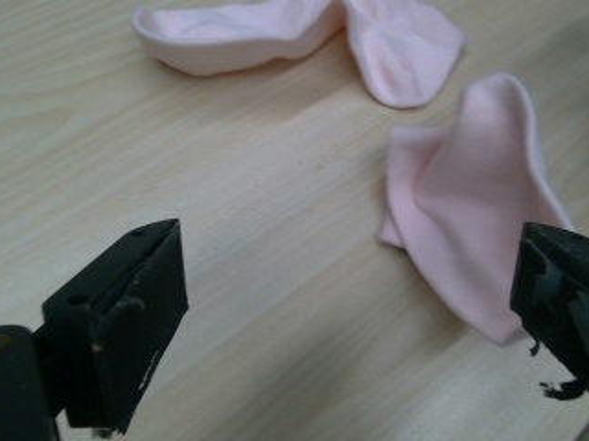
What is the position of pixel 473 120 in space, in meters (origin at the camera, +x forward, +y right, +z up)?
(0.135, 0.062, 0.035)

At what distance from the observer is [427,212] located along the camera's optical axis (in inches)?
6.30

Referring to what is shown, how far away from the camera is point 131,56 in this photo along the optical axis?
0.21 metres

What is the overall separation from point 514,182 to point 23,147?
20.2cm

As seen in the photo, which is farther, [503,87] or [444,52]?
[444,52]

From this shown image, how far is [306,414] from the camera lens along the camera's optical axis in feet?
0.46

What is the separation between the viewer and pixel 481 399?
144 mm

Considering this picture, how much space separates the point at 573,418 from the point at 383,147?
0.13 m

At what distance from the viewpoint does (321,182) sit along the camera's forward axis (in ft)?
0.60

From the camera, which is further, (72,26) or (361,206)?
(72,26)

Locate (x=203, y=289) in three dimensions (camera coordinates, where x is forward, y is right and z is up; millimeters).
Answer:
(158, -35, -27)

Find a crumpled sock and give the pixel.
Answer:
(464, 204)

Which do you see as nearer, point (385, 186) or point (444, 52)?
point (385, 186)

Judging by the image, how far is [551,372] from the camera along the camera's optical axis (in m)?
0.15

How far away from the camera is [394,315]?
6.18 inches

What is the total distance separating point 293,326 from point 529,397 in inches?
3.66

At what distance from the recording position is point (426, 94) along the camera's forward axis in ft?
0.67

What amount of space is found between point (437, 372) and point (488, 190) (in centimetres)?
7.1
